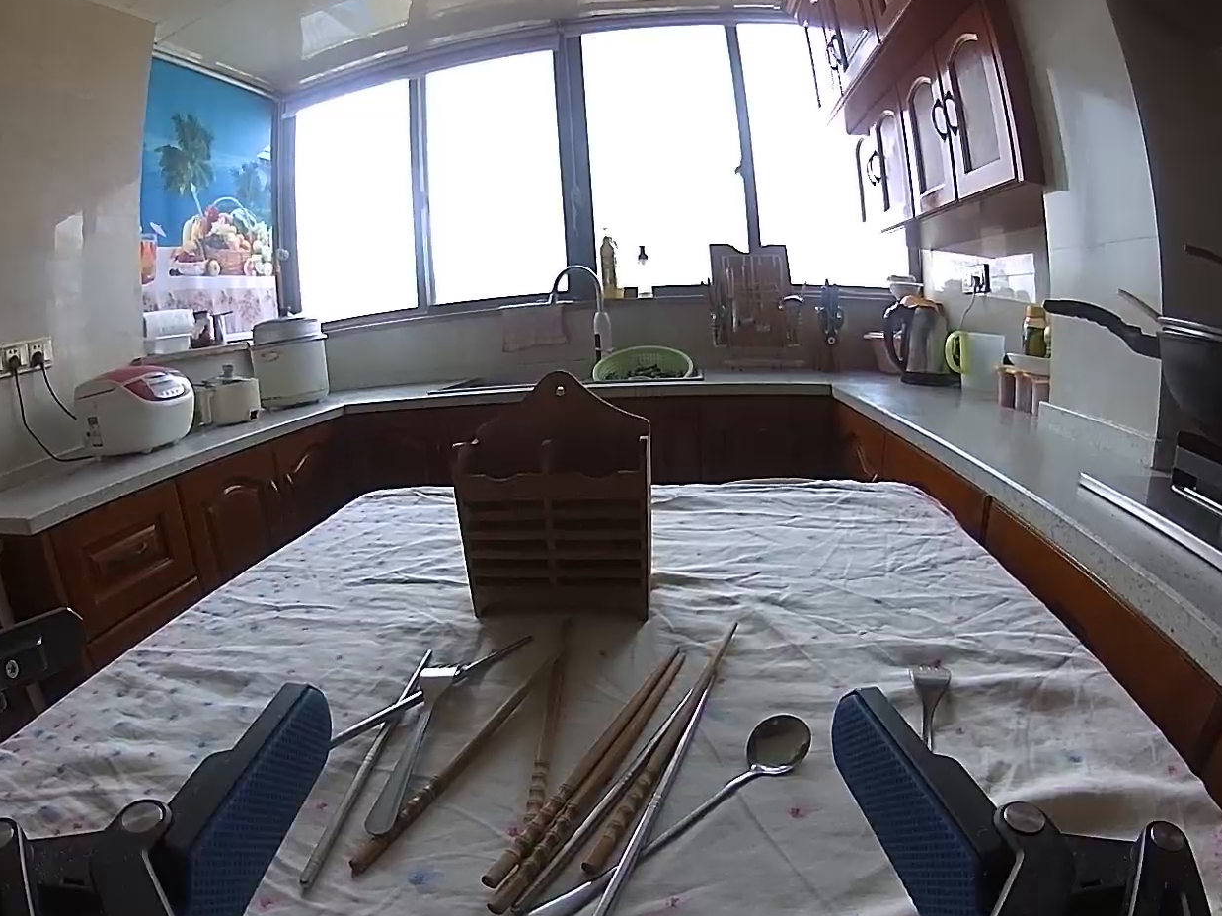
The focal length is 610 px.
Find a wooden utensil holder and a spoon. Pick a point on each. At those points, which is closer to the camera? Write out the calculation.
Wooden utensil holder: at (556, 474), depth ≈ 44.0 cm
Spoon: at (775, 746), depth ≈ 28.8 cm
Comparison: 28.8 < 44.0
Answer: spoon
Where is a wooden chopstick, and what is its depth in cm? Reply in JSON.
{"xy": [649, 777], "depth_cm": 28.7}
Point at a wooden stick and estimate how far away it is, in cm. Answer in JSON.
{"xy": [622, 732], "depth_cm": 32.5}
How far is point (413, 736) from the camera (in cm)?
32.8
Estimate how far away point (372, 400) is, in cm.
176.2
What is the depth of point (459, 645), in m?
0.437
